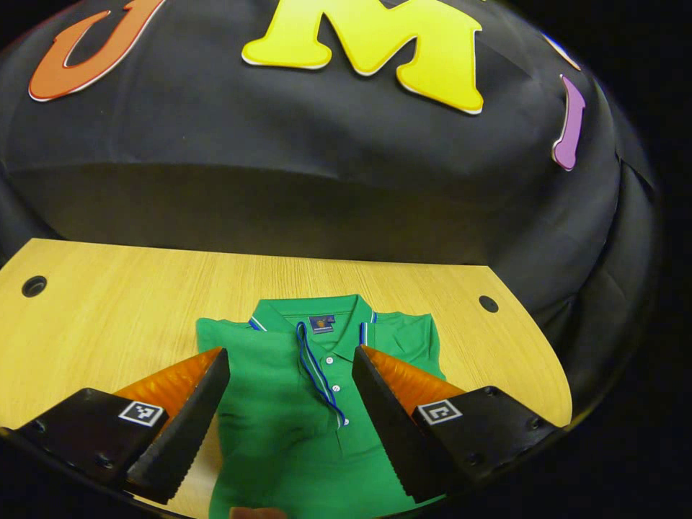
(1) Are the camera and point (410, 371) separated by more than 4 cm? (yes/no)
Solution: Yes
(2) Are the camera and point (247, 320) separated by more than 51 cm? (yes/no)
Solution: No
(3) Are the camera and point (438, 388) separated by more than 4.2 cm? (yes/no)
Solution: Yes
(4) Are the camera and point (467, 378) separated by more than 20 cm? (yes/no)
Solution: Yes
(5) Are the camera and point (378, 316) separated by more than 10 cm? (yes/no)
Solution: Yes
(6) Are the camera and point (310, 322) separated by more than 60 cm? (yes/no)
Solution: No
